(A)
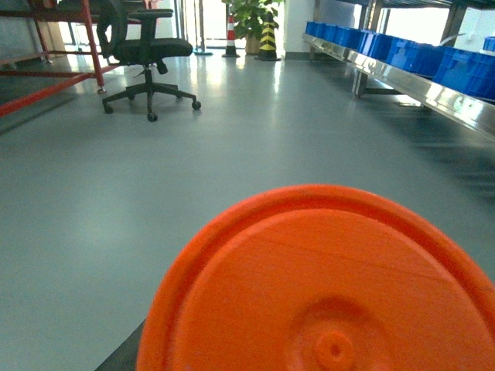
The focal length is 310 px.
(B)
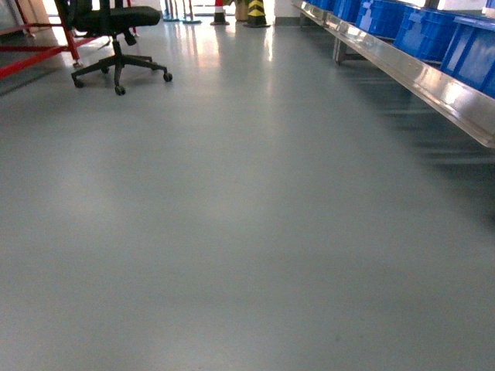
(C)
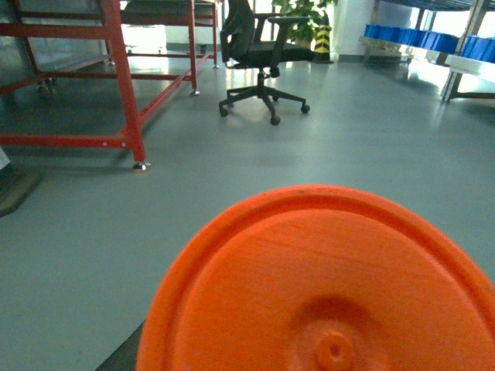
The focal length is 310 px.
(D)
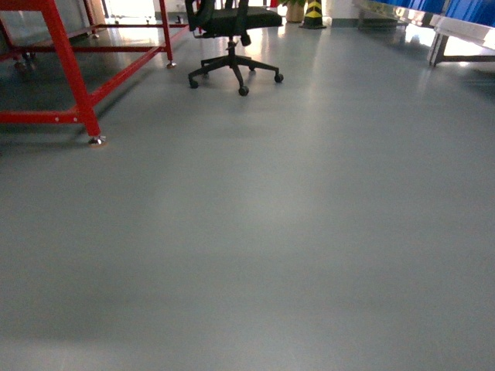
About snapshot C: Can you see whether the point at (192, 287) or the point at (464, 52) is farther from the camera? the point at (464, 52)
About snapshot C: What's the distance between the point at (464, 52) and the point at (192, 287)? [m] 2.9 m
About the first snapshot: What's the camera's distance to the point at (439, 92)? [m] 1.3 m
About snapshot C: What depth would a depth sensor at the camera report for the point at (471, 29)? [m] 2.3 m
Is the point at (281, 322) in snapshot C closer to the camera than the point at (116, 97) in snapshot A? yes
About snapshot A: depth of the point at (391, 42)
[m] 1.9 m
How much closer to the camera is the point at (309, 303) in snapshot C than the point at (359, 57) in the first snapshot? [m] 2.1 m
